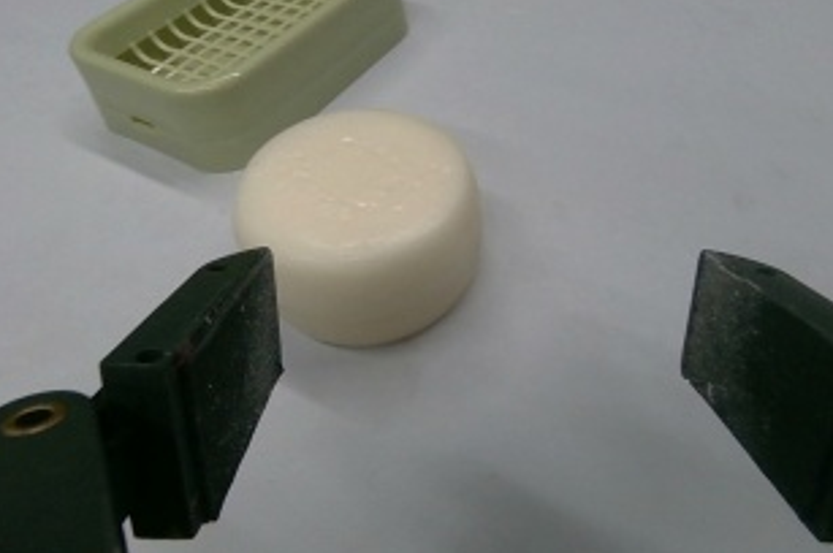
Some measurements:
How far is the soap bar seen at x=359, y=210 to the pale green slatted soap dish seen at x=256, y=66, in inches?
3.4
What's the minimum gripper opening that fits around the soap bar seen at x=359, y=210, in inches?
2.4
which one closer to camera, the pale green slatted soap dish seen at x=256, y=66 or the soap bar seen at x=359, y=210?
soap bar
